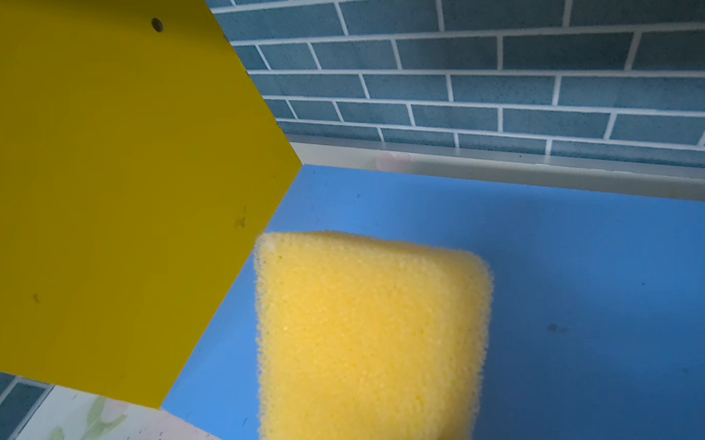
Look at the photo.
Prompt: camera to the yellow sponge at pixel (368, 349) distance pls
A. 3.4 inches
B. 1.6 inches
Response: A. 3.4 inches

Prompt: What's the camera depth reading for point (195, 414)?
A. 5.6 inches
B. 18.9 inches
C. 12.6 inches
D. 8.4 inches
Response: D. 8.4 inches

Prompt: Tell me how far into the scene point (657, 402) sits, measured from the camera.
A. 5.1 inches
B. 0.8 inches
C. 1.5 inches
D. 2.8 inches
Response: A. 5.1 inches

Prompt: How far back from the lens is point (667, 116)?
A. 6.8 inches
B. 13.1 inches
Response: B. 13.1 inches

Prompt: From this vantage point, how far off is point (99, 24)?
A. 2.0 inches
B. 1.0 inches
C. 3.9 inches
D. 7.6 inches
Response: D. 7.6 inches

